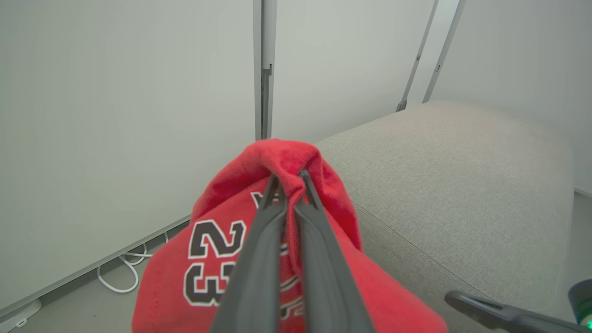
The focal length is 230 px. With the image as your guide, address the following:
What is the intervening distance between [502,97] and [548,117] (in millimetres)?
195

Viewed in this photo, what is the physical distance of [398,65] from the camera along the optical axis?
1200mm

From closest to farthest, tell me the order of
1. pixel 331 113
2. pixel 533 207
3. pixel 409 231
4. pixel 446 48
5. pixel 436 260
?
pixel 436 260 < pixel 409 231 < pixel 533 207 < pixel 331 113 < pixel 446 48

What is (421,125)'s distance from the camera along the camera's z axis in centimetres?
70.1

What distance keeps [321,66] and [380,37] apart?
37.2 centimetres

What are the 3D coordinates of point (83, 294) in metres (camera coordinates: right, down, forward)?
(-0.560, 0.354, 0.551)

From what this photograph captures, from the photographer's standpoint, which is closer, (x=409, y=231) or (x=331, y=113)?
(x=409, y=231)

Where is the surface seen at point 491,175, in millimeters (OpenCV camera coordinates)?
(430, 35, 484)

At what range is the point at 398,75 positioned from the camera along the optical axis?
1253 mm

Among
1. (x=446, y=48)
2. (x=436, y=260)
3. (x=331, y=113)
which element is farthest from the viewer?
(x=446, y=48)

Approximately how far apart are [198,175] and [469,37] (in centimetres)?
136.6

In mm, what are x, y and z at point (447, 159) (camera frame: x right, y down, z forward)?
(356, 0, 524)

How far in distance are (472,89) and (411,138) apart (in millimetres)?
840

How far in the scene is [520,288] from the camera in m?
0.295

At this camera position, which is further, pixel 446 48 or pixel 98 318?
pixel 446 48

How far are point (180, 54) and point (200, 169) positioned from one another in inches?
12.43

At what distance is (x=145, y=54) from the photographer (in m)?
0.447

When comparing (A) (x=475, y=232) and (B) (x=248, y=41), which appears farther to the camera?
(B) (x=248, y=41)

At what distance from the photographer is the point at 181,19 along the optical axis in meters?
0.462

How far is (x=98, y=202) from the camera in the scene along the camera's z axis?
50.1cm

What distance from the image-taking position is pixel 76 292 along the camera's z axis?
1.816ft

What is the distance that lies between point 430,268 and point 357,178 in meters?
0.200

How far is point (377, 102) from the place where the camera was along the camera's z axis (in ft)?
4.065
